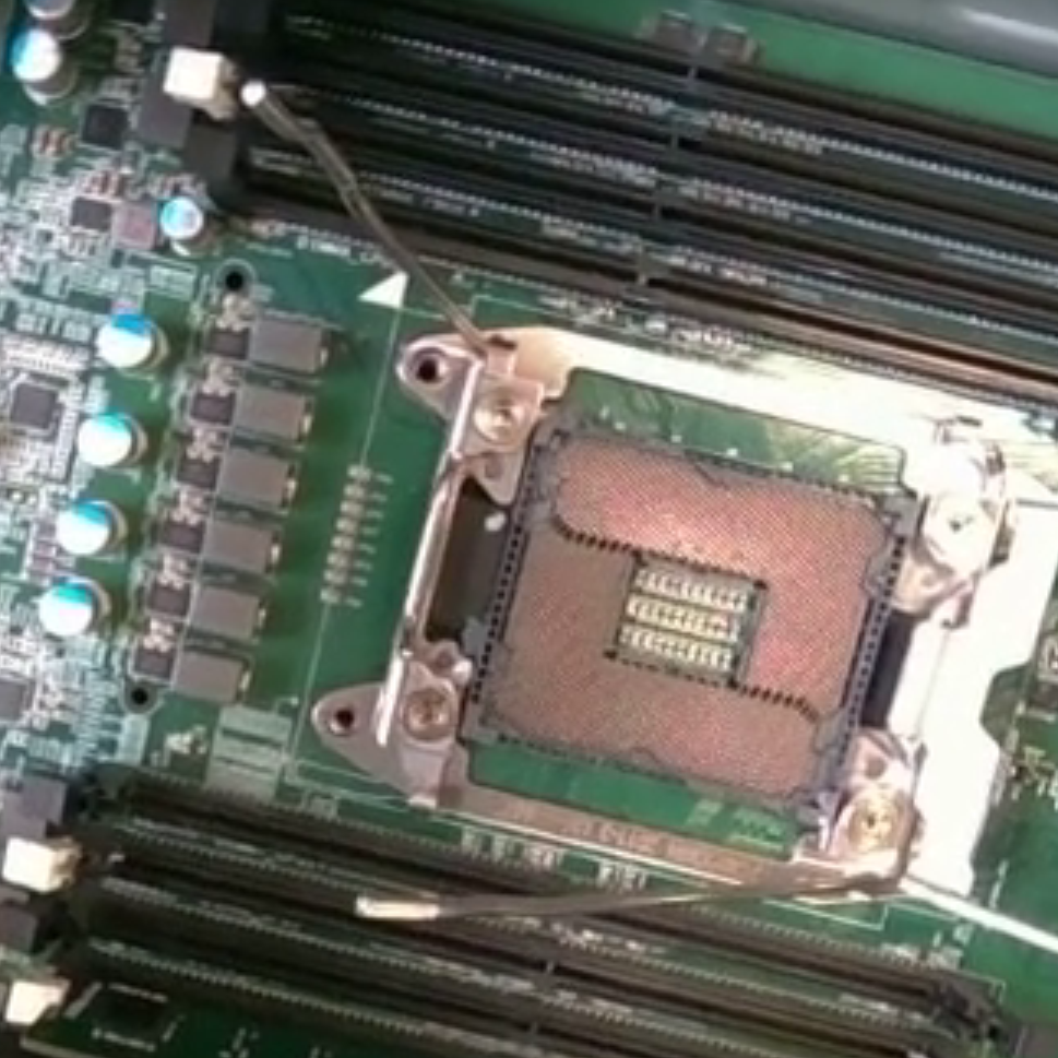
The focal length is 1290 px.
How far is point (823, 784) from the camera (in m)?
0.199
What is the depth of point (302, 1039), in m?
0.201
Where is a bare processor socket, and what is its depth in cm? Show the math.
Position in the image: (669, 610)
Opposite edges: (419, 536), (1002, 677)
Span in pixels = sqrt((1002 - 419)^2 + (677 - 536)^2) = 600 px
Physical span ≈ 8.8 cm
Distance = focal length * physical span / span in pixels = 1290 * 8.8 / 600 = 18.9 cm
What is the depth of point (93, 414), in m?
0.202
